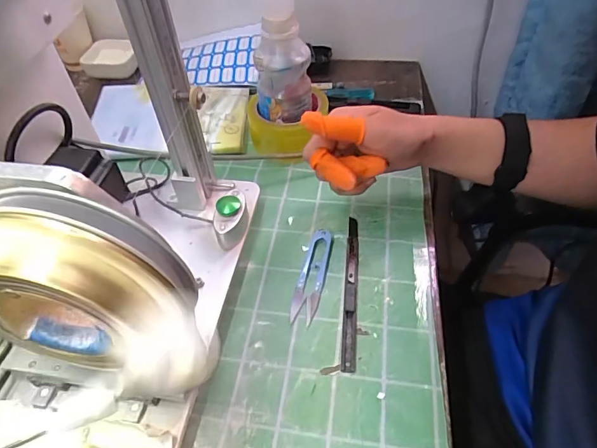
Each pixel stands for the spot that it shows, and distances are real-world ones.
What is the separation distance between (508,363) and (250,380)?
0.254 m

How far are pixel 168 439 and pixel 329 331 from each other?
149 mm

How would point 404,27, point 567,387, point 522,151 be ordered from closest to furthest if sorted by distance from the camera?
point 567,387 < point 522,151 < point 404,27

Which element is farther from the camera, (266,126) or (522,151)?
(266,126)

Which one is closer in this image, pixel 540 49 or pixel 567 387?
pixel 567 387

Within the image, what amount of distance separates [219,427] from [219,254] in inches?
5.96

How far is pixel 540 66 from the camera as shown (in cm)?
56.3

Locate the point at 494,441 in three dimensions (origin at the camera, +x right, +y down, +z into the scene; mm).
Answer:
(174, 192, 380)

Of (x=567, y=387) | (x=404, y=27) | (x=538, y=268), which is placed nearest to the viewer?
(x=567, y=387)

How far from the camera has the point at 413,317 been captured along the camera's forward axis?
1.231 feet

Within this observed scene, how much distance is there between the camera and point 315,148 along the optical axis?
38.1cm

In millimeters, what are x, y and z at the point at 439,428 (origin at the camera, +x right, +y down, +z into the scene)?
(103, 150, 316)

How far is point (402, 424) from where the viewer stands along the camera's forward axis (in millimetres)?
319

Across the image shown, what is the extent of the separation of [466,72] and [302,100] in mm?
327

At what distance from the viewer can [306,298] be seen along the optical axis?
392mm

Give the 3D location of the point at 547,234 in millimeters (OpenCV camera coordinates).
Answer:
(308, 13, 532)

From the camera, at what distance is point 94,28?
69.9 cm

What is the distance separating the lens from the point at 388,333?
1.206ft

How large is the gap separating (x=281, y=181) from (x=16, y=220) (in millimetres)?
329

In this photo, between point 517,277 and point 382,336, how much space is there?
2.517ft

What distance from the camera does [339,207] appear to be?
0.465 meters

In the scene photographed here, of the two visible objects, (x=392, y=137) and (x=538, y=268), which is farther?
(x=538, y=268)

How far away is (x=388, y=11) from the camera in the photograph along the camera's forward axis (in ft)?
2.023
